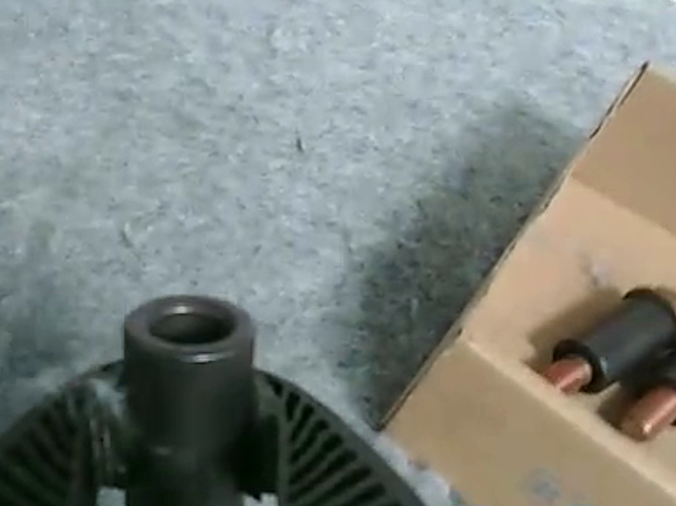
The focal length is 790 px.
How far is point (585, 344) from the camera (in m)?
0.226
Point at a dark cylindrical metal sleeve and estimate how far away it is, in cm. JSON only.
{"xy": [167, 387], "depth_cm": 9.8}
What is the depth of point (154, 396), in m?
0.099
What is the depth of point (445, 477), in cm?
20.3
